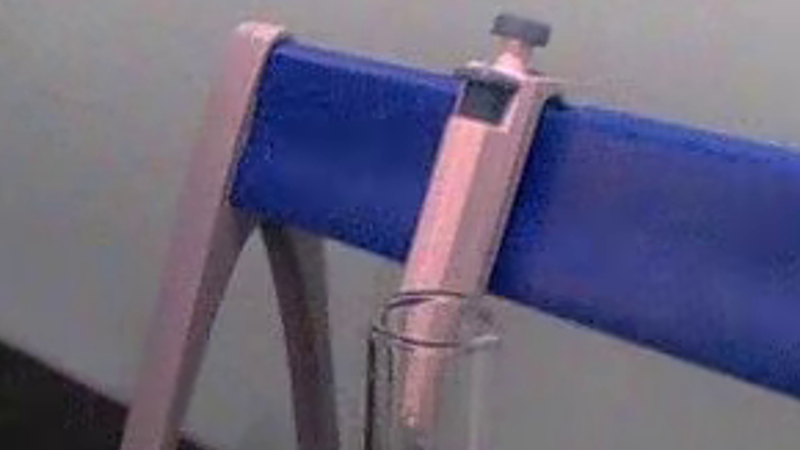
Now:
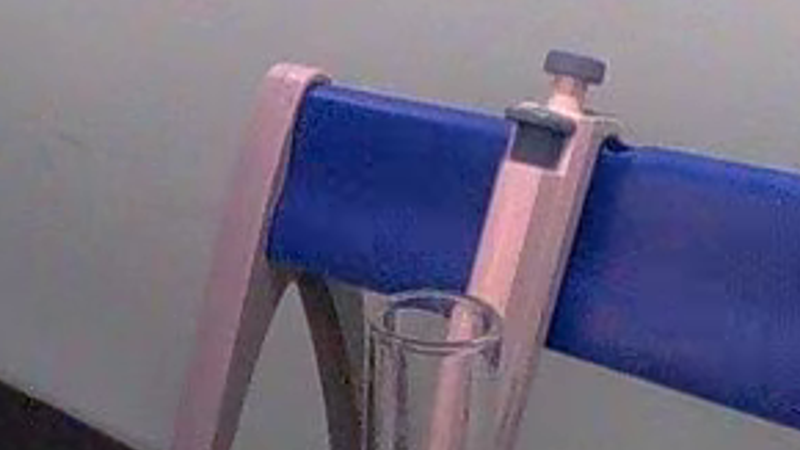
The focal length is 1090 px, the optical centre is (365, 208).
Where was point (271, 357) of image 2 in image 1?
[234, 302]
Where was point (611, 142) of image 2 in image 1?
[553, 101]
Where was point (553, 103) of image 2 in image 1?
[500, 63]
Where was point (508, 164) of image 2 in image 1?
[456, 120]
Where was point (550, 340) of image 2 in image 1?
[491, 286]
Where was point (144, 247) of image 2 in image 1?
[117, 198]
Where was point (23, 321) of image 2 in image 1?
out of view
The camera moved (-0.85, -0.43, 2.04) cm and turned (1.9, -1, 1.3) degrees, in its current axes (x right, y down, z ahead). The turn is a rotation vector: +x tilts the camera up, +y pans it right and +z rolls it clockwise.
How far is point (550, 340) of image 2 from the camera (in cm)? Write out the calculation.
Match in image 1: (491, 286)
Lens distortion: small
With the camera's turn undone = (491, 286) rotated by (-1.9, 1, -1.3) degrees = (513, 320)
Parallax in x = 513 − 550 = -37 px
Pixels from centre = 513 − 365 = 148 px
Depth = (focal length × move right − pixels from centre × move ahead) / parallax = (1090 × (-0.85) − 148 × 2.04) / (-37) = (-926.5 − 301.92) / (-37) = -1228.42 / (-37) = 33.2 cm
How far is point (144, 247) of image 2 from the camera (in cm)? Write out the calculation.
Match in image 1: (117, 198)
Lens distortion: small
With the camera's turn undone = (117, 198) rotated by (-1.9, 1, -1.3) degrees = (137, 240)
Parallax in x = 137 − 144 = -7 px, too small to triangulate
Estimated depth ≈ 64.3 cm
